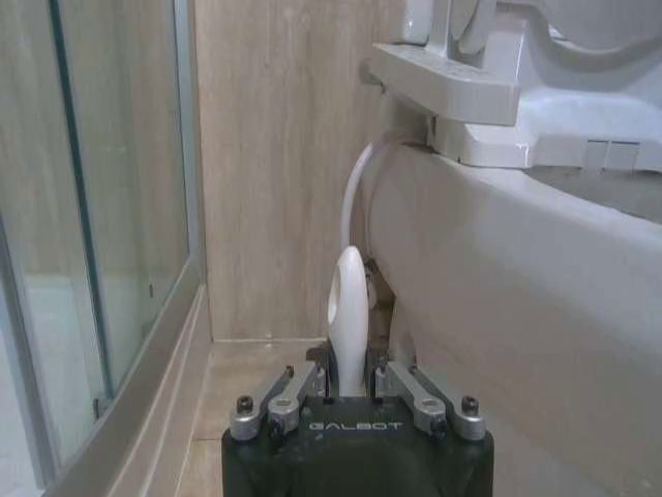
- Tell me which of pixel (41, 172) and pixel (143, 170) sits nearer to the lens. Tell me briefly.
- Closer: pixel (41, 172)
- Distance between pixel (41, 172) and pixel (568, 455) please
Give it in centimeters. Tell me briefly.
- Best guess: 55.0 centimetres.
- How far away from the viewer does pixel (585, 458) sit in centimeters? Answer in a sentence.
- The camera is 29.0 centimetres from pixel (585, 458).
- Looking at this photo, what's the depth of pixel (226, 115) in centimeters? Tell me briefly.
- 69.1 centimetres or so.
- Report the depth value at pixel (568, 455). Give it in centimeters. Tell me briefly.
- Depth: 30.5 centimetres.
